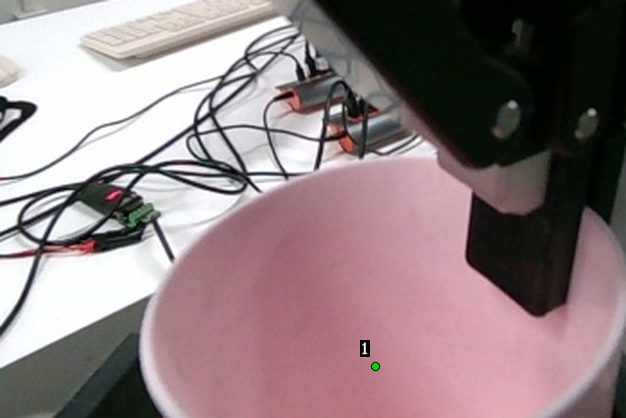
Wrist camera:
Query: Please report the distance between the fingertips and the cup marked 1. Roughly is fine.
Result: Looks like 1cm.
